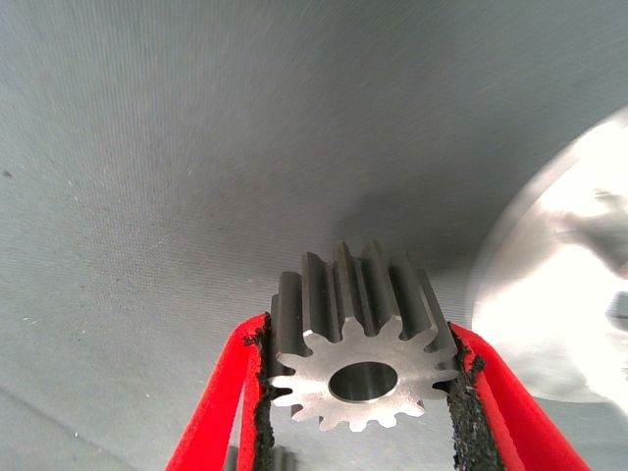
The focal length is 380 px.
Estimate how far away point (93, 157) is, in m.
0.091
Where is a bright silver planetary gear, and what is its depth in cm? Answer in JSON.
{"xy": [363, 347], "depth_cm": 7.5}
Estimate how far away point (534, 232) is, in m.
0.105
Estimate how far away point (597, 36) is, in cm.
8.2
